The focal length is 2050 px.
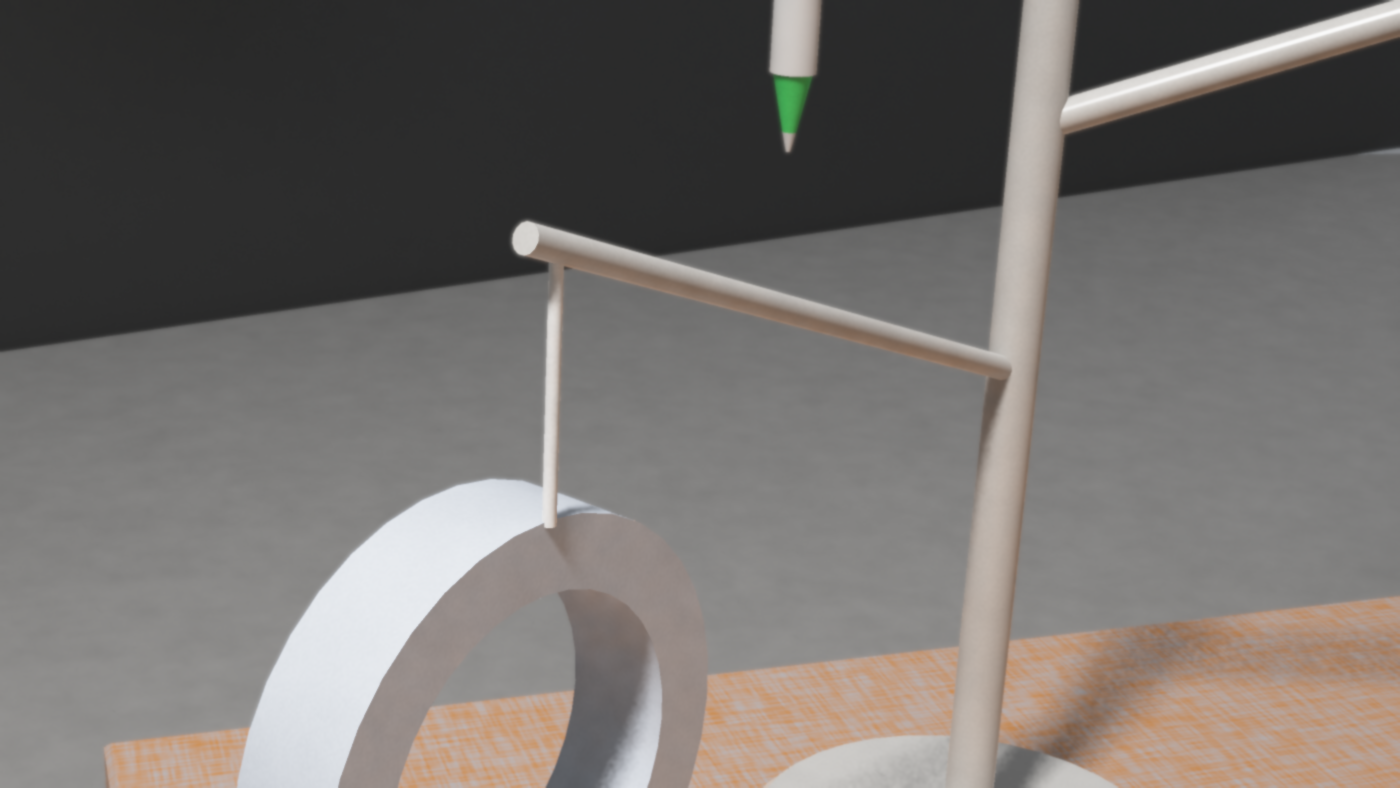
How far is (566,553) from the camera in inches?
15.12

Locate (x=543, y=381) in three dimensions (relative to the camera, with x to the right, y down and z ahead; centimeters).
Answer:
(-25.5, -2.0, 334.1)

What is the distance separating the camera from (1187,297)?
4.015 meters

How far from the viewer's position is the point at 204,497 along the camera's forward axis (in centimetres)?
280.5

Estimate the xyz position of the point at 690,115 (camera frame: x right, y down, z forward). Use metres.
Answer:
(-0.019, -0.552, 4.058)

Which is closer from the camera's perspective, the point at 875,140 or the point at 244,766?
the point at 244,766

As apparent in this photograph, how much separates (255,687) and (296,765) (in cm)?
199.8

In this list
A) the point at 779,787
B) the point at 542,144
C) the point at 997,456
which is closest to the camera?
the point at 997,456

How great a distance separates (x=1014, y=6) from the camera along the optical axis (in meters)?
4.510

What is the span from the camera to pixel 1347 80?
531.5 centimetres

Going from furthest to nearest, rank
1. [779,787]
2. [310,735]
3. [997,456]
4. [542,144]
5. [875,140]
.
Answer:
1. [875,140]
2. [542,144]
3. [779,787]
4. [997,456]
5. [310,735]

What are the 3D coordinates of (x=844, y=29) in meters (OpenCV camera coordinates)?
(0.299, -0.754, 4.234)

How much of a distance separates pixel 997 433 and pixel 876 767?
0.409ft

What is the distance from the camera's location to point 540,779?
23.23 inches

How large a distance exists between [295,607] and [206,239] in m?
1.198

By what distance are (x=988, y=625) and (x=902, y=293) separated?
3.448m

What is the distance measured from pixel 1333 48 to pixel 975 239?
3.939 metres

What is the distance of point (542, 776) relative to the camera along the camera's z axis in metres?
0.592

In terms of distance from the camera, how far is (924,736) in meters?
0.597

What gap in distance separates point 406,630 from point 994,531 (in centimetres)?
19.7

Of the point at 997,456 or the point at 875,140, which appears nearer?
the point at 997,456

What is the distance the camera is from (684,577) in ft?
1.366

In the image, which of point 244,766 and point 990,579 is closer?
point 244,766
